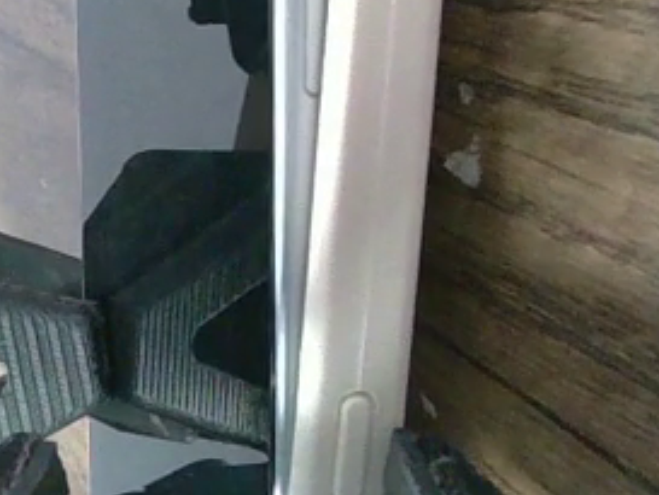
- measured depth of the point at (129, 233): 13 centimeters
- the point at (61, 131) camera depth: 21 centimeters
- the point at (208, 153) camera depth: 10 centimeters
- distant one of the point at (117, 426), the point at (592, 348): The point at (117, 426)
